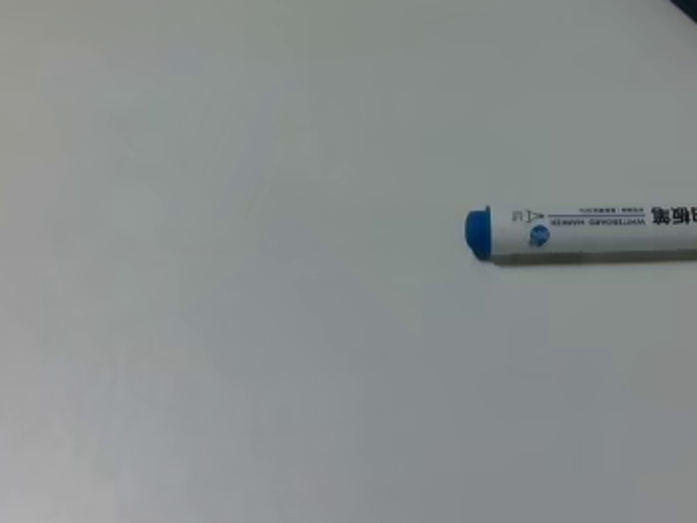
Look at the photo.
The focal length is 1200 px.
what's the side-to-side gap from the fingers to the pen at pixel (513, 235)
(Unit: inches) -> 0.9 in to the right
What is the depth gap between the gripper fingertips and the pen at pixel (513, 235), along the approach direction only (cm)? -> 24.2 cm
